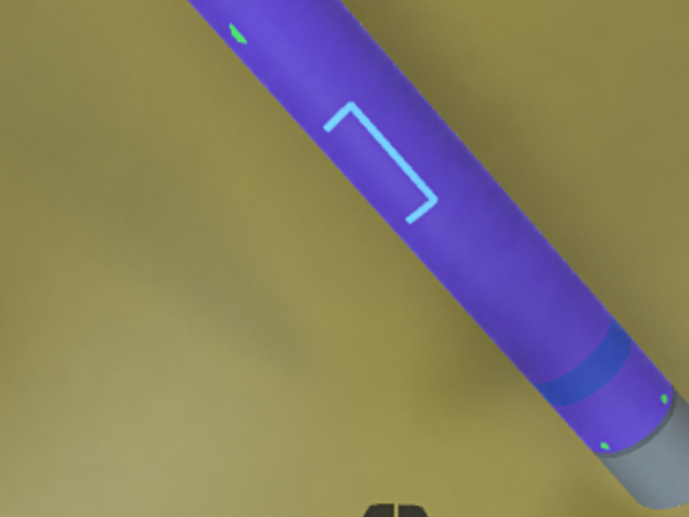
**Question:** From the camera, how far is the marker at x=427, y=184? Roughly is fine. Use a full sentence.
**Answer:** In camera coordinates, the marker at x=427, y=184 has a depth of 0.09m.

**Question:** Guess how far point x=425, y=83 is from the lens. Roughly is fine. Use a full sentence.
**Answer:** Point x=425, y=83 appears at a camera distance of 0.10m.

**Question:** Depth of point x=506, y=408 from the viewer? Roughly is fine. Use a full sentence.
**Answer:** The camera sees point x=506, y=408 at a depth of 0.11m.

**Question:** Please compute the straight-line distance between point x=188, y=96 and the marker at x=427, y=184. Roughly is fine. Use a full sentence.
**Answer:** A straight line from point x=188, y=96 to the marker at x=427, y=184 would be 0.04m long.

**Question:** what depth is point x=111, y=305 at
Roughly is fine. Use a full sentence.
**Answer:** The camera sees point x=111, y=305 at a depth of 0.11m.

